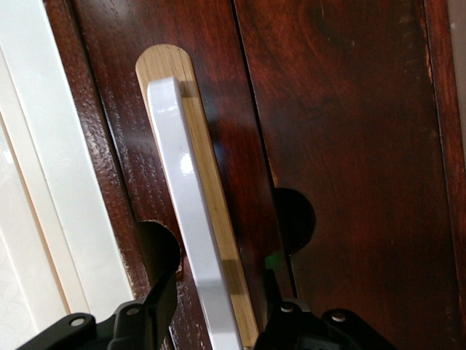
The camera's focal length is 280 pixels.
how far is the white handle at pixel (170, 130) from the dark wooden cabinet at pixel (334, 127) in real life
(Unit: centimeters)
The distance is about 8.8 centimetres.

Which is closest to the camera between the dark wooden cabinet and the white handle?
The white handle.

